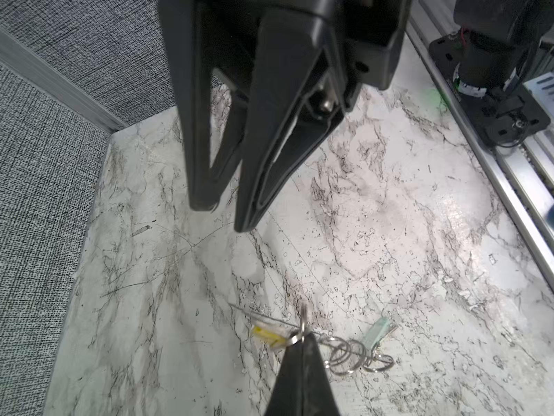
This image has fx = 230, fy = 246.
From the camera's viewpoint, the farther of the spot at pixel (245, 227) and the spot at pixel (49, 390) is the spot at pixel (49, 390).
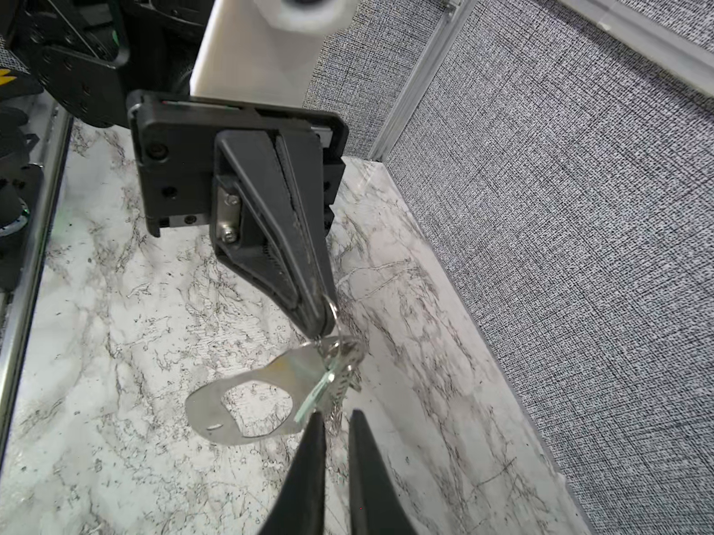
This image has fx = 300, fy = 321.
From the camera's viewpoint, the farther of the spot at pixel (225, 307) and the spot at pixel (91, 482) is the spot at pixel (225, 307).
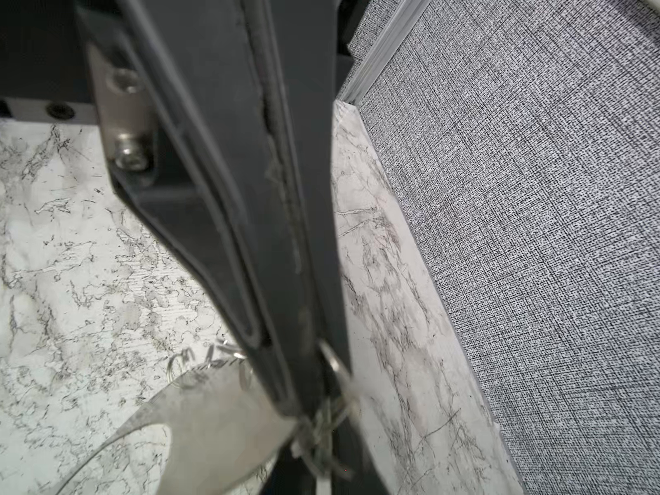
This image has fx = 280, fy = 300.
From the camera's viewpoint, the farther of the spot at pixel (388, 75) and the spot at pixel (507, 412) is the spot at pixel (388, 75).
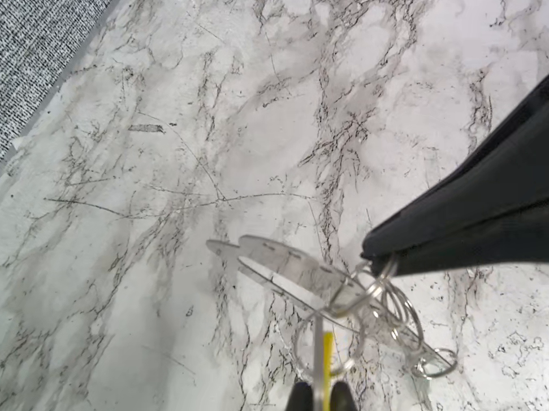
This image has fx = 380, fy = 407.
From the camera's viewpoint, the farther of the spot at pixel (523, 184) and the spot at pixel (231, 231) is the spot at pixel (231, 231).
